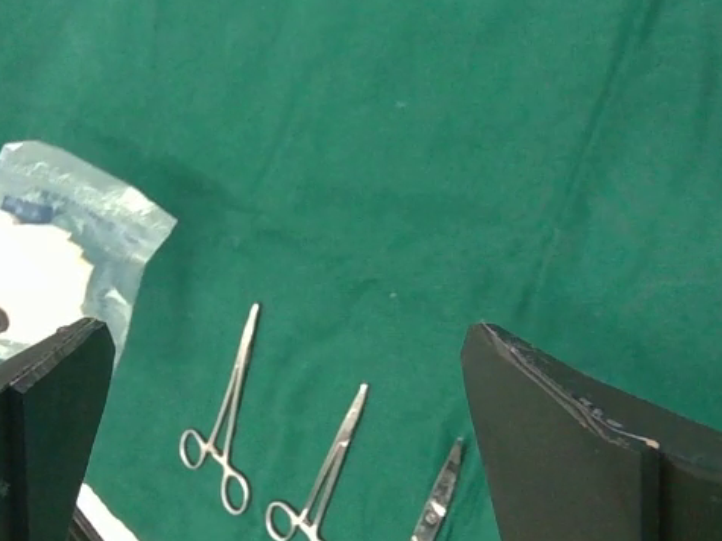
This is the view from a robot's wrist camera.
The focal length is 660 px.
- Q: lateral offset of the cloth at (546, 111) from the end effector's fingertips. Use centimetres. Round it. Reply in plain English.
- Lining my fingers up with the cloth at (546, 111) takes a sideways move of 10 centimetres to the right.
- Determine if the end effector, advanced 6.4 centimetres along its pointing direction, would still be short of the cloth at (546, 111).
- Yep.
